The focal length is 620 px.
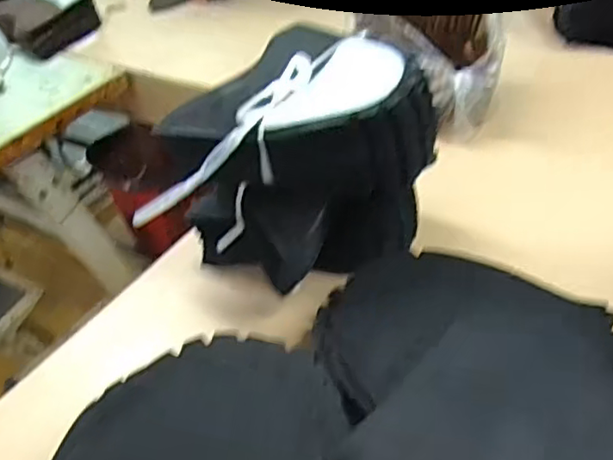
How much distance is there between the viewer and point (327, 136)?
0.587m

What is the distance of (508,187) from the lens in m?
0.790

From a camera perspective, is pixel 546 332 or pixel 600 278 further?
pixel 600 278

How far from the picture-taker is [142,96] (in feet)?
4.281

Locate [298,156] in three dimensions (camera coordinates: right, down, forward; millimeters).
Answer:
(-8, -71, 599)

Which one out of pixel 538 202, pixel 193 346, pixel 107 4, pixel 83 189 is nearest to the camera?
pixel 193 346

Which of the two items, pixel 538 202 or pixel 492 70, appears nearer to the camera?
pixel 538 202

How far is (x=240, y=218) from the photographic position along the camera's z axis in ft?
2.292

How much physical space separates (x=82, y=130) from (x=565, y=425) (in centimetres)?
153.6

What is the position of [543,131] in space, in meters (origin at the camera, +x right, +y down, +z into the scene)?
(0.337, -0.140, 0.893)

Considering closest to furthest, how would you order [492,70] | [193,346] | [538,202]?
[193,346], [538,202], [492,70]

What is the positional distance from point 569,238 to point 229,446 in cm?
45.7

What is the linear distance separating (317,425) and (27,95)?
0.981 m

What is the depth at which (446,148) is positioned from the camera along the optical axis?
872mm

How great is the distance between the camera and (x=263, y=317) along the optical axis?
675mm

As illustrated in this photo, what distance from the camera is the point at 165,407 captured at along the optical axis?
520 millimetres

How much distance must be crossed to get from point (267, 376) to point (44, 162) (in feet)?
3.111

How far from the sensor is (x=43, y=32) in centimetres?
131.8

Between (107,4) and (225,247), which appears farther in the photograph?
(107,4)

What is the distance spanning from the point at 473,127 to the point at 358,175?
1.167 feet

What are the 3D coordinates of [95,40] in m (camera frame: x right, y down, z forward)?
(-0.478, -0.429, 1.399)

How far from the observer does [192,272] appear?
2.423ft

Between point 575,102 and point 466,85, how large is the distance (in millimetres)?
229
